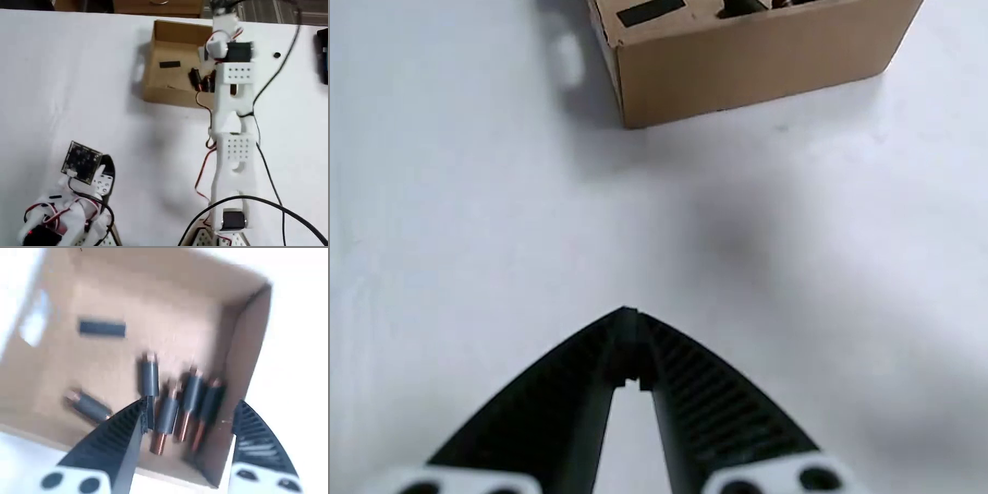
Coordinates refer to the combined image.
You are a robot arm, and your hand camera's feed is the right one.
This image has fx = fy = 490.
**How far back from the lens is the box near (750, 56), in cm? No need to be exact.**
29

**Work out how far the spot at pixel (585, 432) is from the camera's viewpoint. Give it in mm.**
94

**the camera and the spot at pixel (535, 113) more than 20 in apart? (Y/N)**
N.

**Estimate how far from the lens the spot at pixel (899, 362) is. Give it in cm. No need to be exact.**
24

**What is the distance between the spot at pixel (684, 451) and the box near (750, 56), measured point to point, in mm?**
252

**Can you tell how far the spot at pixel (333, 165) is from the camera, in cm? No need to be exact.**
30

